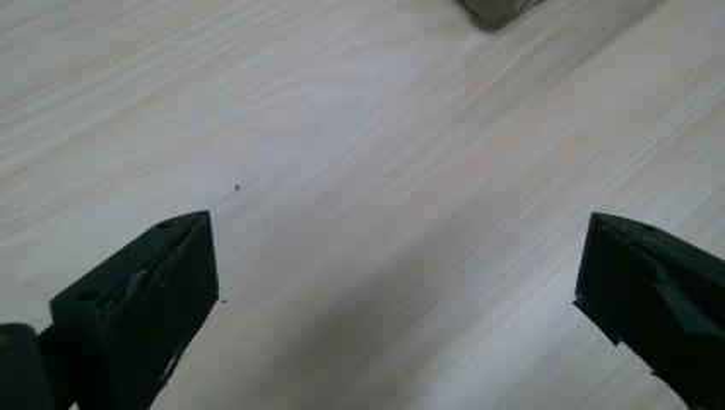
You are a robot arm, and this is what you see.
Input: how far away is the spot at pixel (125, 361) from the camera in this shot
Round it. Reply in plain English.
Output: Approximately 0.06m.
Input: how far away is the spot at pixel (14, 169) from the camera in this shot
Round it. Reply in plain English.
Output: Approximately 0.15m.
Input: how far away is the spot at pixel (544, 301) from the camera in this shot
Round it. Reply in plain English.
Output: Approximately 0.15m.
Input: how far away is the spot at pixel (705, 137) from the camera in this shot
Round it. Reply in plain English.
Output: Approximately 0.17m.
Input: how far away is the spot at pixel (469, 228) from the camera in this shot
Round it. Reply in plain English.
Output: Approximately 0.15m.
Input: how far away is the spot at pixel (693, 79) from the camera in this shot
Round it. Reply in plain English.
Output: Approximately 0.18m.
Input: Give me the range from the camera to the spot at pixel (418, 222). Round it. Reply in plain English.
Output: It's roughly 0.15m from the lens.
